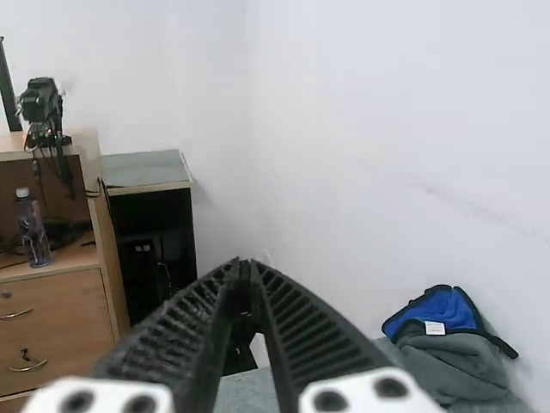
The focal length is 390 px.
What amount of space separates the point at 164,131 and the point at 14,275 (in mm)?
678

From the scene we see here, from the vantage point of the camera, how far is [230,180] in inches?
61.41

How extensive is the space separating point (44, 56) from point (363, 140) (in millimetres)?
1099

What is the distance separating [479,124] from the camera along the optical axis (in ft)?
1.763

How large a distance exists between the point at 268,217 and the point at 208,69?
575 millimetres

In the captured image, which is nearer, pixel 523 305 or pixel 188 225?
pixel 523 305

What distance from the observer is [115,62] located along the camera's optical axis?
1333 millimetres

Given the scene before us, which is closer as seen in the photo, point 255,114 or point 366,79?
point 366,79

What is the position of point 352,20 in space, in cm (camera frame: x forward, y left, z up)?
(78.4, -16.5, 36.2)

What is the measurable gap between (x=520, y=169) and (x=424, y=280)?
0.859 feet

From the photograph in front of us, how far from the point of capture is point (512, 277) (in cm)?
51.7

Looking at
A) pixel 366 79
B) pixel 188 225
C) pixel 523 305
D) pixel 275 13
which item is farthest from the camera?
pixel 188 225

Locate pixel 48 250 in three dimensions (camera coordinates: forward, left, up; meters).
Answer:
(1.084, 0.612, -0.136)

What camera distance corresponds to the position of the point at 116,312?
116.7cm

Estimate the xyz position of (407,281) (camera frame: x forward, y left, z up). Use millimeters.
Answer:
(715, -251, -146)

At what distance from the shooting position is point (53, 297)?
3.567 feet

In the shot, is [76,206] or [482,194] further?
[76,206]

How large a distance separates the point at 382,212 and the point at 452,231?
171 millimetres

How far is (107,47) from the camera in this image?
1.312 m

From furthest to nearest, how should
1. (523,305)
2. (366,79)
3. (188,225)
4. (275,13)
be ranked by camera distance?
(188,225), (275,13), (366,79), (523,305)

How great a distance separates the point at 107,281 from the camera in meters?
1.108

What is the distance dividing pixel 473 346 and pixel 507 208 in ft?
0.614

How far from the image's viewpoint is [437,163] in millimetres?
615
